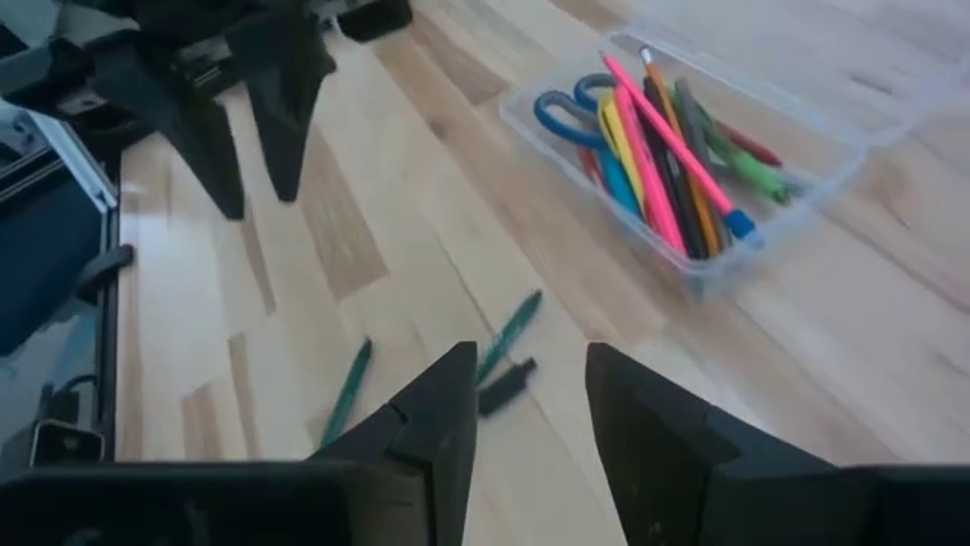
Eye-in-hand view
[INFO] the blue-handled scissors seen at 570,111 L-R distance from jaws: right 5.0 centimetres
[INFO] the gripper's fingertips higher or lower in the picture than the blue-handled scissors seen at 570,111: lower
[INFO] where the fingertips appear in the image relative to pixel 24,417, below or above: above
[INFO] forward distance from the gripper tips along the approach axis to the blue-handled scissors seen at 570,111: 28.7 centimetres
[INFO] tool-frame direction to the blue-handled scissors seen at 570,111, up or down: up
